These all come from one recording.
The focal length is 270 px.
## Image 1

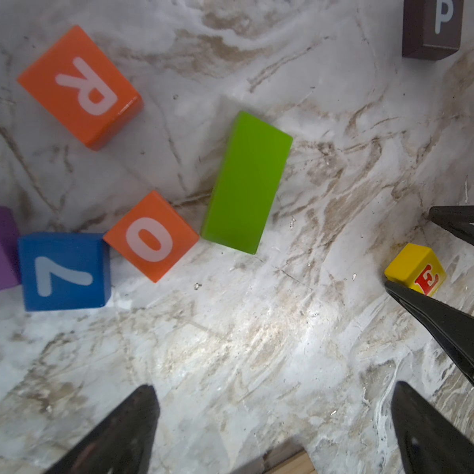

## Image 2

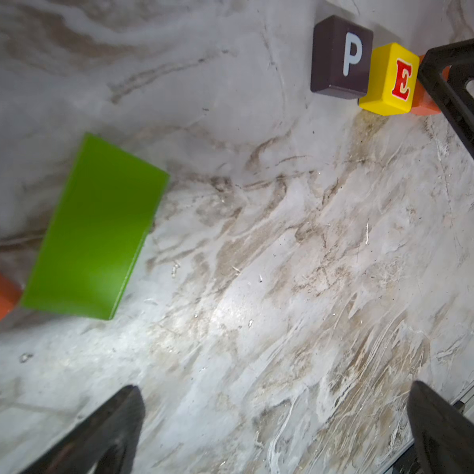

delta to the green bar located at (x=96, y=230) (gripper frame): 6.4 cm to the left, then 4.9 cm up, then 2.5 cm forward
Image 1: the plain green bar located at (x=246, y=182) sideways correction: 1.4 cm to the left
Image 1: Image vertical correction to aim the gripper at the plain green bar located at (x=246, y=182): up
